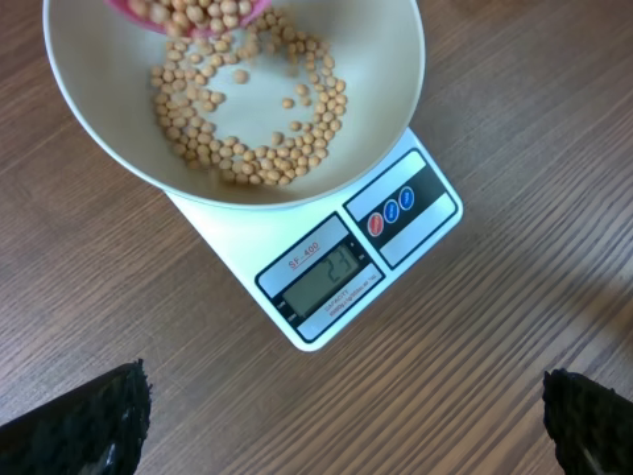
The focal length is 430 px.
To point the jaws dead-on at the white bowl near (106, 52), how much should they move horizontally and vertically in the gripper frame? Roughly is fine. left: 12 cm, up: 6 cm
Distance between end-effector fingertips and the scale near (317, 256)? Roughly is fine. 18 cm
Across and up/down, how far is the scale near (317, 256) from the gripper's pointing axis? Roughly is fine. left: 2 cm, down: 6 cm
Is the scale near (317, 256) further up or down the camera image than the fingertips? up
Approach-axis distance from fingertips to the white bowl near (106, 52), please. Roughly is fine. 15 cm
